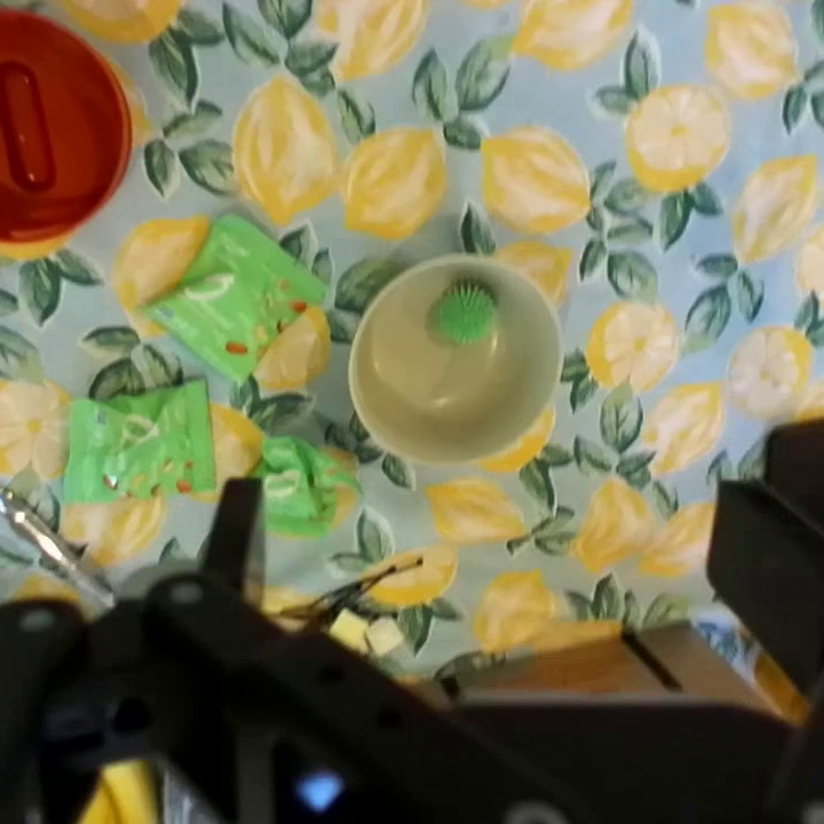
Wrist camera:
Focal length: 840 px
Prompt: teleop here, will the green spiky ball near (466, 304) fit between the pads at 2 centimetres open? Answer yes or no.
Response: No

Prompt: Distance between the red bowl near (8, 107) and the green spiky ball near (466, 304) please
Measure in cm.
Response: 30.8 centimetres

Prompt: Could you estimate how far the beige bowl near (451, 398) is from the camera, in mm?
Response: 611 millimetres

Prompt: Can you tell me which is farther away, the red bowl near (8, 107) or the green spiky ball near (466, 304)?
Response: The green spiky ball

